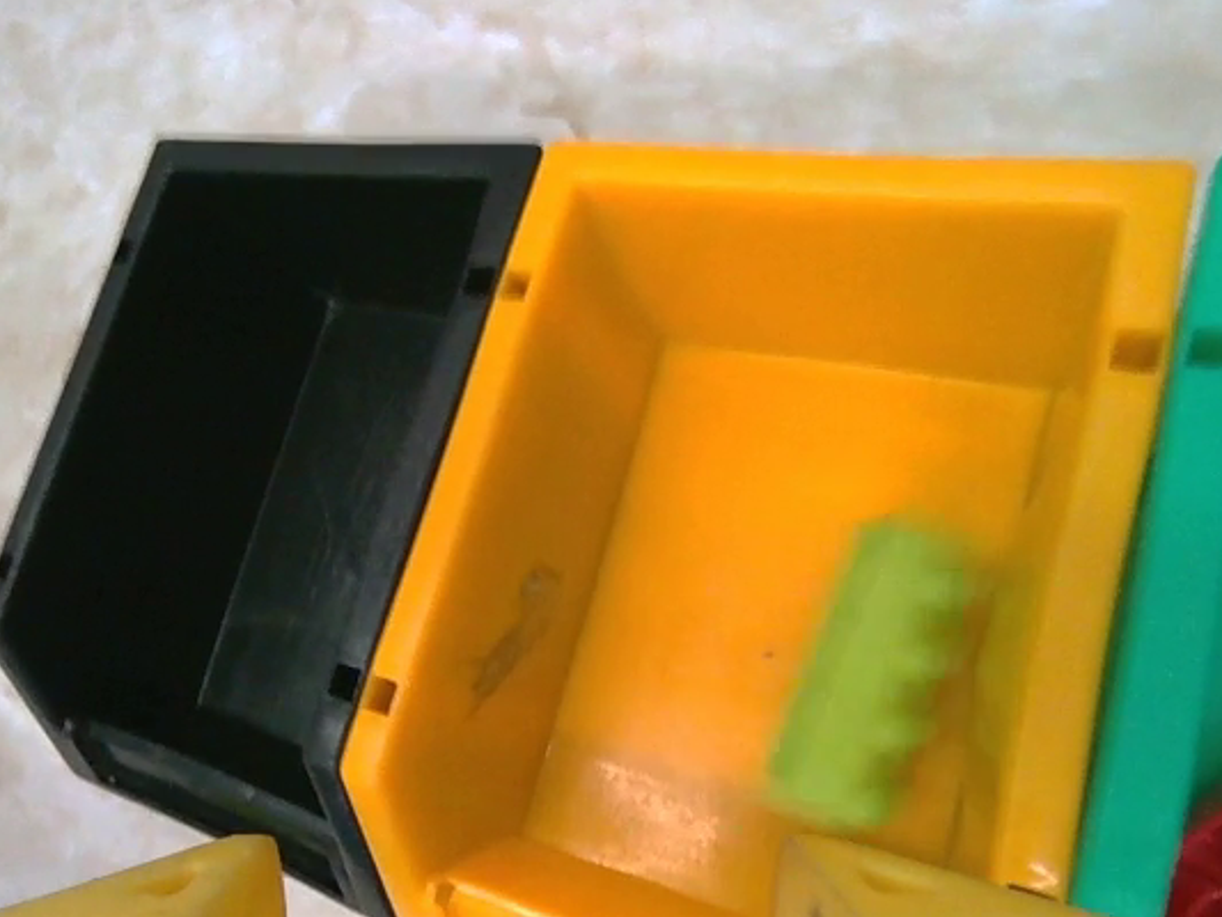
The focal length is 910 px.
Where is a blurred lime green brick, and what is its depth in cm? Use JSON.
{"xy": [872, 670], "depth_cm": 18.8}
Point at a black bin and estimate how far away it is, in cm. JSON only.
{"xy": [88, 487], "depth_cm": 24.1}
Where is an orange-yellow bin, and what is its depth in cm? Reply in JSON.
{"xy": [478, 555], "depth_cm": 18.7}
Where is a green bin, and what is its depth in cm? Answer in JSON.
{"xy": [1165, 670], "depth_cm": 12.8}
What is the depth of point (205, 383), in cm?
26.9
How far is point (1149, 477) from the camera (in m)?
0.137
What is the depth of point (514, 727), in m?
0.219
